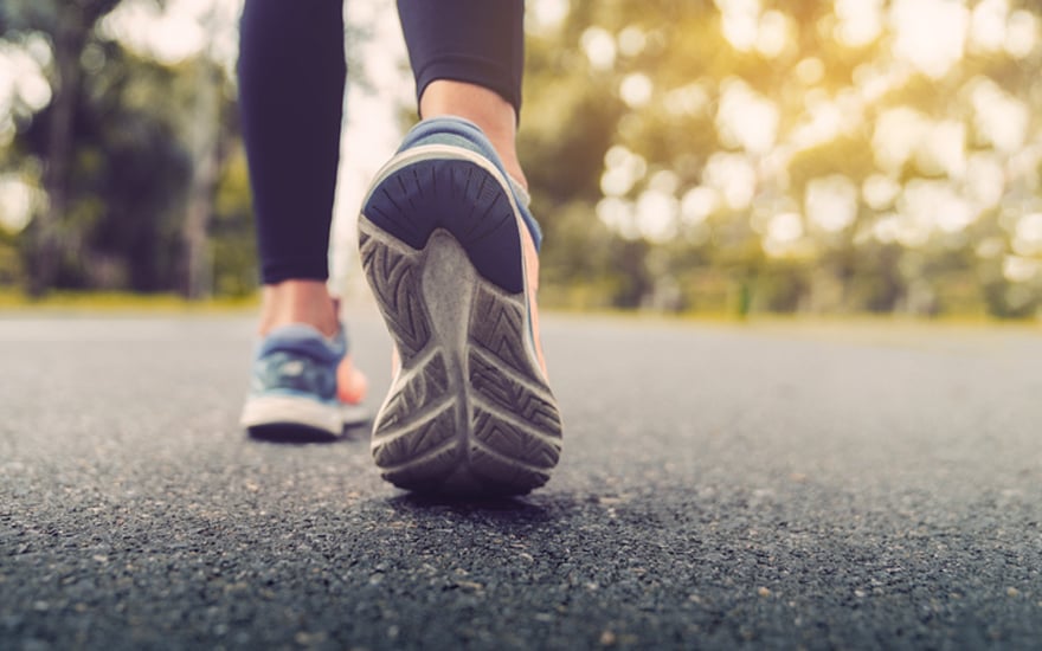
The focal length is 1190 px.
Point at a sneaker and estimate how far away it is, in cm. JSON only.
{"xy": [458, 317], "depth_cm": 63.2}
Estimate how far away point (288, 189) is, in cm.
86.4
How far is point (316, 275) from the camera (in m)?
0.88
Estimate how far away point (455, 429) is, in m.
0.64
